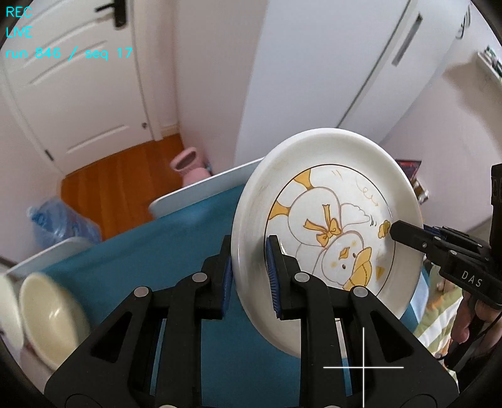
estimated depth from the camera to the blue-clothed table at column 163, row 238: 20 centimetres.
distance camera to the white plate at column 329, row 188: 13 centimetres.
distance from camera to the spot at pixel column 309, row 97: 33 centimetres.
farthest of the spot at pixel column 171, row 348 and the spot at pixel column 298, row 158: The spot at pixel column 298, row 158.
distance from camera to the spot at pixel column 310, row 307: 6 centimetres.
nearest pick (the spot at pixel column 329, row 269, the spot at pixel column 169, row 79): The spot at pixel column 329, row 269.
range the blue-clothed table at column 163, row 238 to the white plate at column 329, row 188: 18 centimetres.
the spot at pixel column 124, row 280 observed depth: 17 centimetres.
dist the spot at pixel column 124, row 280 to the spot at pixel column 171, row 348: 18 centimetres.
